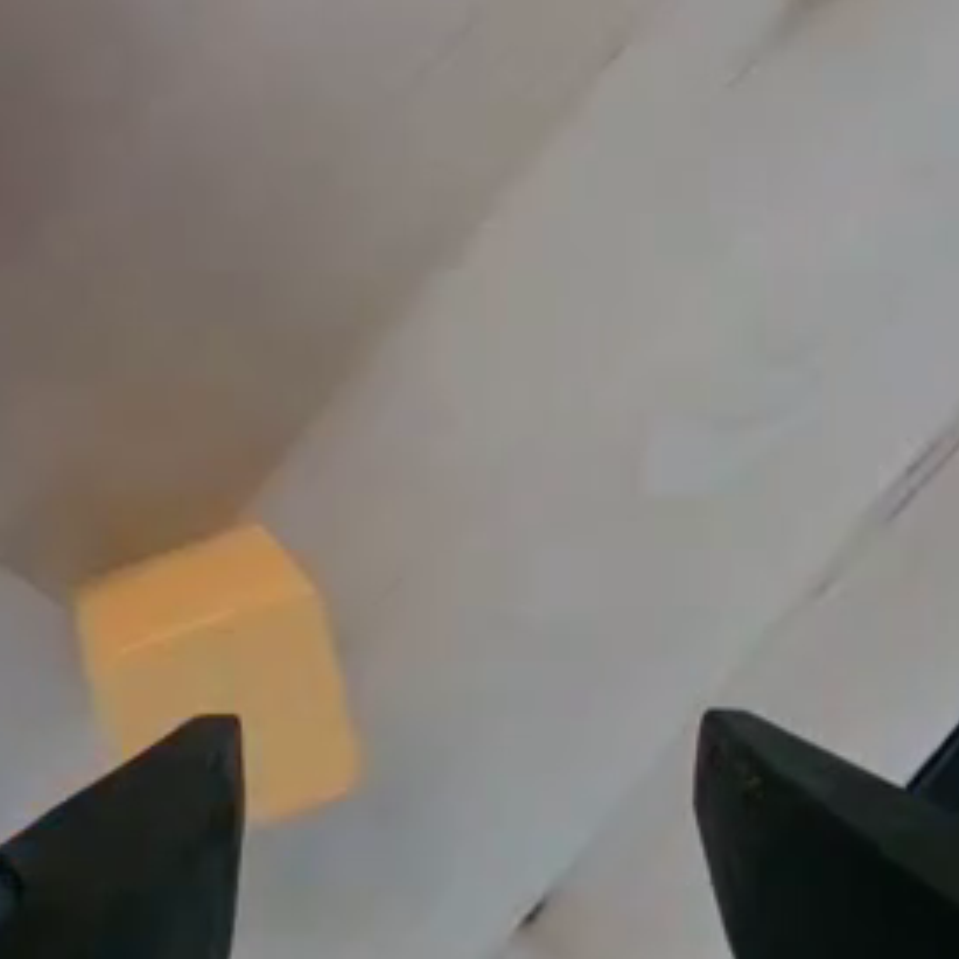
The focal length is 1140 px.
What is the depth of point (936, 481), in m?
0.199
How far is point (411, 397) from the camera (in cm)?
16.5
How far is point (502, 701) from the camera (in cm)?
18.6
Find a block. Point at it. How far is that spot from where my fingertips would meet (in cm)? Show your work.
Where the fingertips would meet: at (488, 772), depth ≈ 11.0 cm
Block: at (208, 638), depth ≈ 13.3 cm
Forward = object depth - fingertip depth = 13.3 - 11.0 = 2.3 cm
Right of the fingertips ≈ -3.1 cm
Down from the fingertips ≈ -1.2 cm
Total distance = sqrt(forward^2 + right^2 + down^2) = sqrt(2.3^2 + (-3.1)^2 + (-1.2)^2) = 4.0 cm
